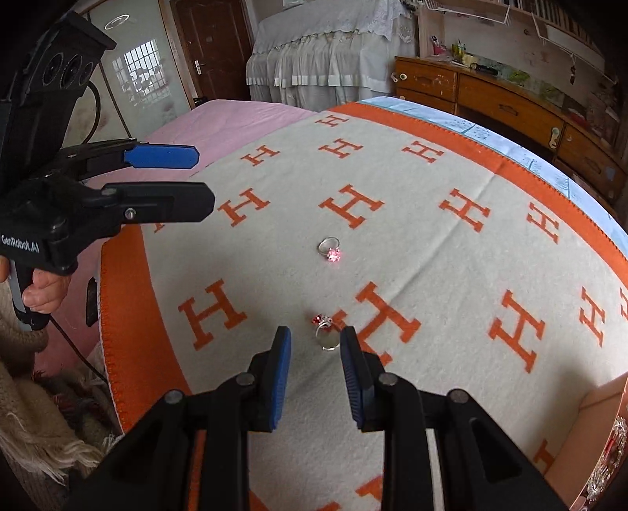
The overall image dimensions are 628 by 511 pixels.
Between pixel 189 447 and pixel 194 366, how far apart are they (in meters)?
0.095

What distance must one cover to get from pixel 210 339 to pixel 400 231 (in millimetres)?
163

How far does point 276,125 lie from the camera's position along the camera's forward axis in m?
0.693

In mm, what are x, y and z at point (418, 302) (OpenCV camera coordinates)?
(67, 20, 144)

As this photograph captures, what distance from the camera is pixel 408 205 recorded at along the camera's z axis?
0.651 feet

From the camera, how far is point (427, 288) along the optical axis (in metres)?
0.148

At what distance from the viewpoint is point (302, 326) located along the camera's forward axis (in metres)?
0.147

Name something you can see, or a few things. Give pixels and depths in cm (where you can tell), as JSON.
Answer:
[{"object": "pink stone", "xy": [332, 253], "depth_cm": 17.1}, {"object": "lace-covered bed", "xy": [326, 51]}]

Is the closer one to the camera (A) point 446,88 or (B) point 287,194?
(B) point 287,194

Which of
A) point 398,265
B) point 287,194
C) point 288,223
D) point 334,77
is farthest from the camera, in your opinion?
point 334,77

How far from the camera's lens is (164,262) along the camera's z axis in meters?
0.203

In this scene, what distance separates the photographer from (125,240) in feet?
0.799

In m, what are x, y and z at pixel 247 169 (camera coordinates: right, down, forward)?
(-0.087, -0.129, 0.279)

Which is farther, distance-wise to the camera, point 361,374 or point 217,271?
point 217,271

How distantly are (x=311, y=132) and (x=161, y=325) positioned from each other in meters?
0.324

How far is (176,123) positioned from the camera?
120.8 cm

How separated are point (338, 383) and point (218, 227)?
0.178 m

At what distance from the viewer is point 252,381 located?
77 millimetres
